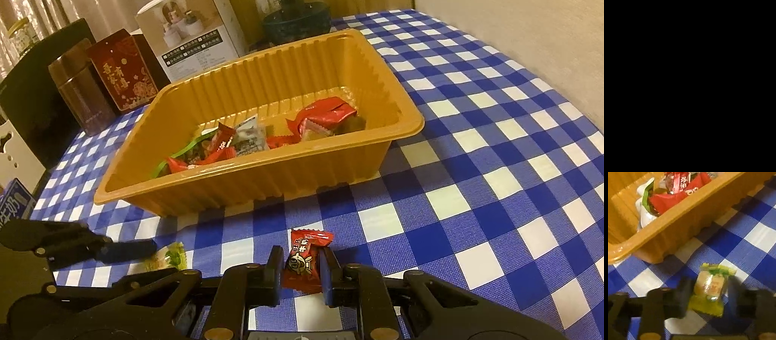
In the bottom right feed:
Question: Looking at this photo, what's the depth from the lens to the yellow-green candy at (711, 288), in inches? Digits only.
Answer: 5.9

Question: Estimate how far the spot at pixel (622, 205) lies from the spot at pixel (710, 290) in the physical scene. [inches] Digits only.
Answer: 7.3

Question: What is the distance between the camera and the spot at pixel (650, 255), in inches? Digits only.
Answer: 6.8

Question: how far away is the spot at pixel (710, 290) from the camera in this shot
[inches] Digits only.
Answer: 5.9

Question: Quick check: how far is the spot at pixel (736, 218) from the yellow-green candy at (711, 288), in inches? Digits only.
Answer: 3.6

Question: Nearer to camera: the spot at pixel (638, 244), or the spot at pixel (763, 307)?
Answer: spot at pixel (763, 307)

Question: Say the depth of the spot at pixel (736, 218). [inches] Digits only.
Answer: 8.1

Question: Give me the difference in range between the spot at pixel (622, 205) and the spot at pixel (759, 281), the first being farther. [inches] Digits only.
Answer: 4.0

